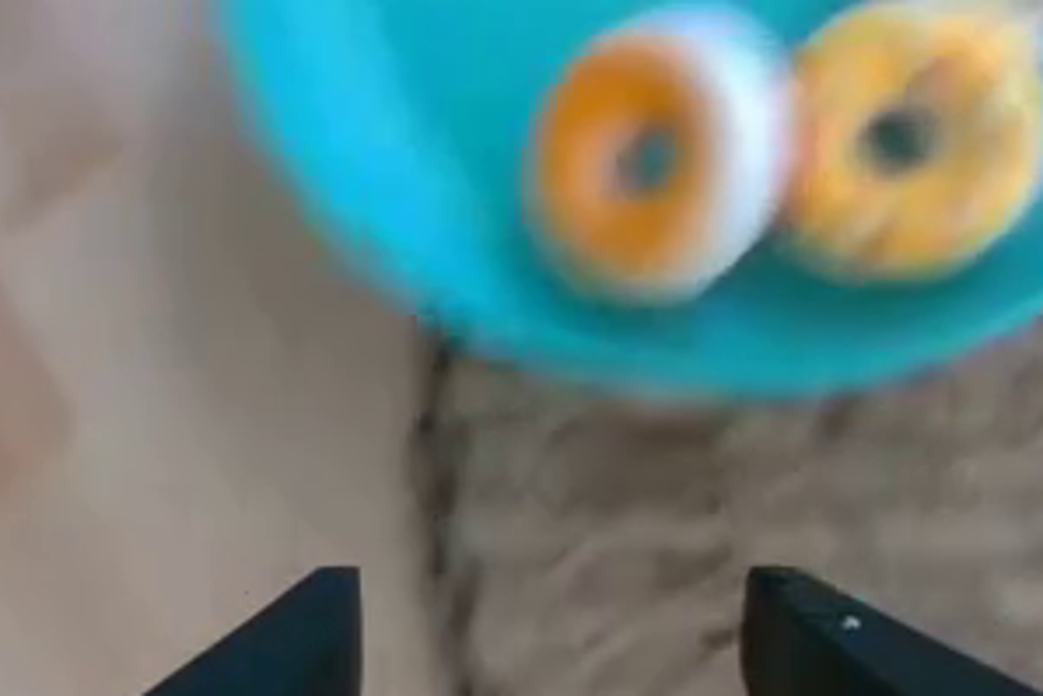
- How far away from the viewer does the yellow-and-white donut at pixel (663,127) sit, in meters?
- 0.198 m
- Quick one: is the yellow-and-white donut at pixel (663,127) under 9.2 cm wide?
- yep
